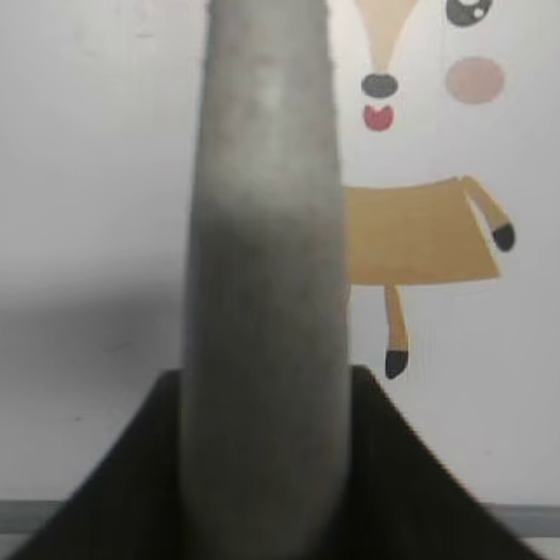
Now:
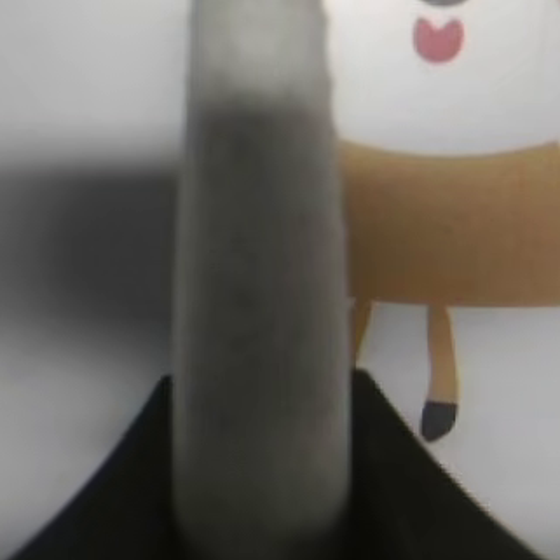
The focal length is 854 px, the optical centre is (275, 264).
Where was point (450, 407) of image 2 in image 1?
[403, 353]
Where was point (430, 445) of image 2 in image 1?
[390, 381]
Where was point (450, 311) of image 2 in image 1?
[398, 288]
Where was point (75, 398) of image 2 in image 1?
[154, 361]
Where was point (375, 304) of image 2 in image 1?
[350, 287]
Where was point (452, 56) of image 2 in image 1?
[387, 127]
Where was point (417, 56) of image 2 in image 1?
[366, 128]
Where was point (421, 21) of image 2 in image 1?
[367, 107]
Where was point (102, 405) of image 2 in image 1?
[171, 365]
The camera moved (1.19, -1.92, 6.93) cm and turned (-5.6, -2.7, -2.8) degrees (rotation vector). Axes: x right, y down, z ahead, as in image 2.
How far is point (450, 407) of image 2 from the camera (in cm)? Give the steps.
Match in image 1: (403, 353)
Lens distortion: small
Without the rotation = (403, 353) rotated by (5.6, 2.7, 2.8) degrees = (441, 277)
Shift in y = 277 - 407 = -130 px
Pixels from centre = 277 - 264 = 13 px
Depth = (focal length × move down - pixels from centre × move ahead) / shift = (854 × (-1.92) - 13 × 6.93) / (-130) = (-1639.68 - 90.09) / (-130) = -1729.77 / (-130) = 13.3 cm
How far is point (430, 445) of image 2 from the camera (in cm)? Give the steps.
Match in image 1: (390, 381)
Lens distortion: small
Without the rotation = (390, 381) rotated by (5.6, 2.7, 2.8) degrees = (426, 304)
Shift in y = 304 - 445 = -141 px
Pixels from centre = 304 - 264 = 40 px
Depth = (focal length × move down - pixels from centre × move ahead) / shift = (854 × (-1.92) - 40 × 6.93) / (-141) = (-1639.68 - 277.2) / (-141) = -1916.88 / (-141) = 13.6 cm
